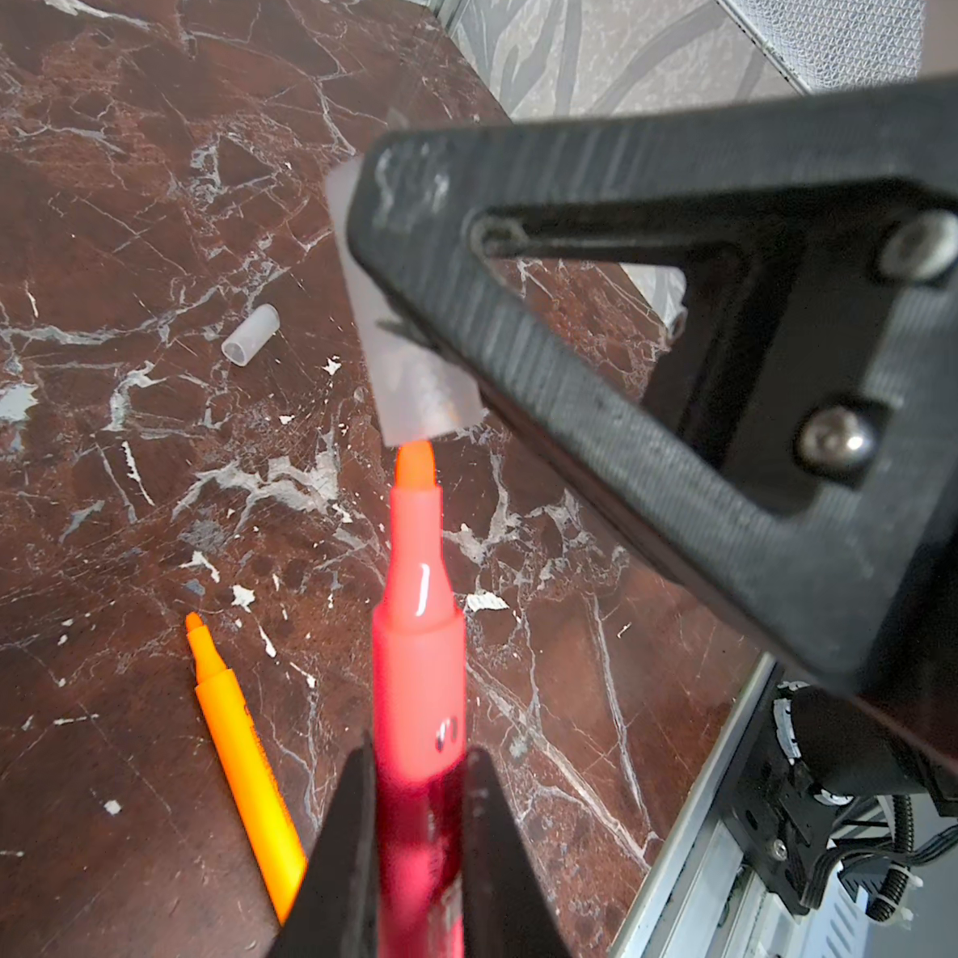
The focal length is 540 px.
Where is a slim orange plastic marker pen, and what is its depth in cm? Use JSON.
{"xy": [244, 761], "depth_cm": 20.4}
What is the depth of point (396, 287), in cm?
6.7
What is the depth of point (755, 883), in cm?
30.7
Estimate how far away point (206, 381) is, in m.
0.282
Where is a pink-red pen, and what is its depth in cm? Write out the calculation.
Pixel: (417, 622)
Edge pixels: (373, 699), (465, 699)
Apparent span = 465 - 373 = 92 px
Physical span ≈ 1.3 cm
Distance = focal length × physical span / apparent span = 540 × 1.3 / 92 = 7.6 cm
